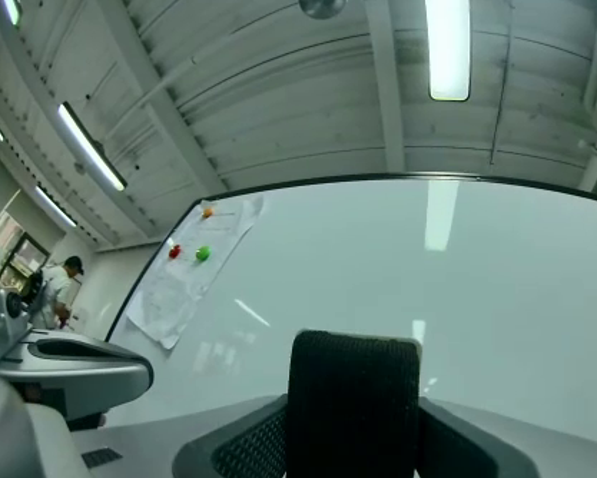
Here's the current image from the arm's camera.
From where the picture was taken, the spot at pixel 268,411 is about eighty-one millimetres away.
Between the spot at pixel 471,248 and the eraser at 352,438, the lens is nearest to the eraser at 352,438.
The distance of the spot at pixel 518,358 from the eraser at 352,438 is about one hundred sixty-four millimetres.
The spot at pixel 302,226 appears at a camera distance of three hundred twenty-eight millimetres.
Between the spot at pixel 302,226 and the spot at pixel 421,266, the distance is one hundred eighty-one millimetres.
From the viewpoint of this photo, the spot at pixel 518,358 is ninety-nine millimetres away.
